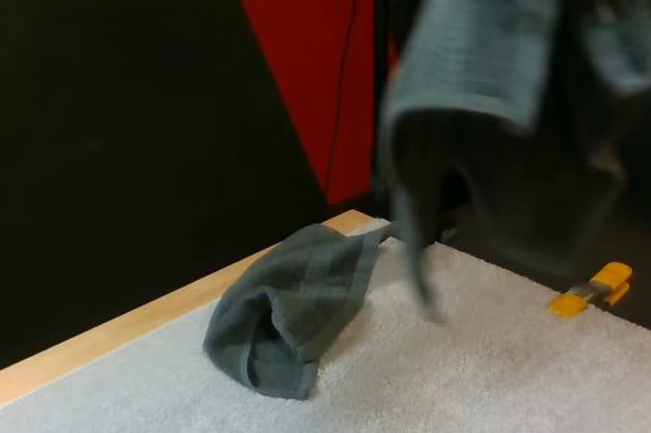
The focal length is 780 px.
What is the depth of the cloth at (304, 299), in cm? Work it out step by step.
Actual size ≈ 10.9 cm
Opposite edges: (250, 267), (346, 324)
Size in pixels = √((346 - 250)² + (324 - 267)²) = 112 px
Distance = focal length · actual size / size in pixels = 780 · 10.9 / 112 = 75.9 cm
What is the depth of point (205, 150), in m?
1.24
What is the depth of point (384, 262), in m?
0.83
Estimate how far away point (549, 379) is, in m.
0.66
